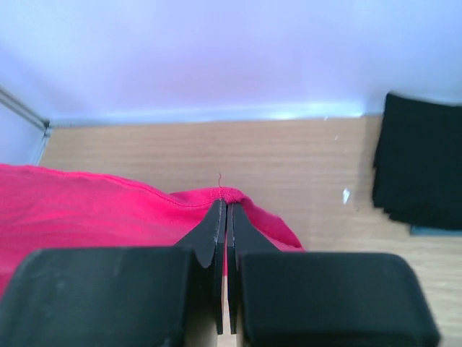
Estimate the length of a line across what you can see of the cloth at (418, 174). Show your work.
Actual span ≈ 22.6 cm
Endpoints: (416, 224), (422, 101)
Span in pixels = sqrt((422 - 416)^2 + (224 - 101)^2) = 123 px
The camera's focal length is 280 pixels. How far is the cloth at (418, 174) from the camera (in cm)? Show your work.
Depth = focal length * actual span / span in pixels = 280 * 22.6 / 123 = 51.4 cm
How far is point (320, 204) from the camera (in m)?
0.569
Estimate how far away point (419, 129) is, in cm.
50.1
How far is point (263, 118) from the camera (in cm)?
68.3
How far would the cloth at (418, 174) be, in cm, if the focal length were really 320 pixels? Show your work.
Depth = focal length * actual span / span in pixels = 320 * 22.6 / 123 = 58.8 cm
